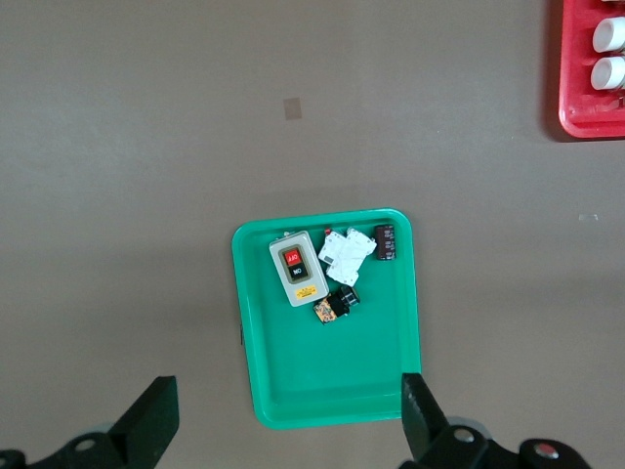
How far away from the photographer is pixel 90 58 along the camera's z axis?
54.1 cm

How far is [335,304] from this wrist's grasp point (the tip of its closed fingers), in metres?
0.403

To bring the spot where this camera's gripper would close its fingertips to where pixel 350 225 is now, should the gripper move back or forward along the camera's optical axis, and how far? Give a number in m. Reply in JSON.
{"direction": "forward", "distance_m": 0.399}

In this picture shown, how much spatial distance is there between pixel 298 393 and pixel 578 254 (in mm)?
494

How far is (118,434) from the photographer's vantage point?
0.113 meters

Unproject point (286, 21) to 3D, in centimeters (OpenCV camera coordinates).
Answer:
(-4.1, -30.9, 53.3)

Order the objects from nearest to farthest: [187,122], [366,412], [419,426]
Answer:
[419,426], [187,122], [366,412]

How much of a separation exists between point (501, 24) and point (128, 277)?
0.668 m

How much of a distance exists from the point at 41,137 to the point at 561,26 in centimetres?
77.2

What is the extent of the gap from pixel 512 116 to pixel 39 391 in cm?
86.3

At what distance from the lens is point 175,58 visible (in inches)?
21.28

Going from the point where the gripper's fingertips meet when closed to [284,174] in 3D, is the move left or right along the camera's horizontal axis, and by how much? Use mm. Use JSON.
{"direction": "left", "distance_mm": 36}

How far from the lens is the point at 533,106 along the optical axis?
1.806ft

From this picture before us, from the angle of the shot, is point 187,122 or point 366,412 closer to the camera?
point 187,122

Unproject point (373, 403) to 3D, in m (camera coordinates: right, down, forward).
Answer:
(0.093, 0.264, 0.605)

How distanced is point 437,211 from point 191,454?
1.870ft

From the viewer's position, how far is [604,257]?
0.584m

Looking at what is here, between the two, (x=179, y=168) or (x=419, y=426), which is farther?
(x=179, y=168)

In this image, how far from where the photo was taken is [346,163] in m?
0.563

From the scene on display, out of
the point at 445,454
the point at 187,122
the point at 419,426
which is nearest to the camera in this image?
the point at 445,454

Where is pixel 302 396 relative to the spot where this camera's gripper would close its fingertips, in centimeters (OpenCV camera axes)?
(-1.1, 19.4, 45.1)

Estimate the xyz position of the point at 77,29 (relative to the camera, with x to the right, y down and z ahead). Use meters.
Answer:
(-0.339, -0.298, 0.535)

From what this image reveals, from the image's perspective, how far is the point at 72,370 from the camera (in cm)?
61.3

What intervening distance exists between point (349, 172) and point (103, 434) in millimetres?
494

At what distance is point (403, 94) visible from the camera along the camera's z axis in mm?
548

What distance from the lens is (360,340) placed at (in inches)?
23.65

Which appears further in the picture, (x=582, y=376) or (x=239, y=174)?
(x=582, y=376)
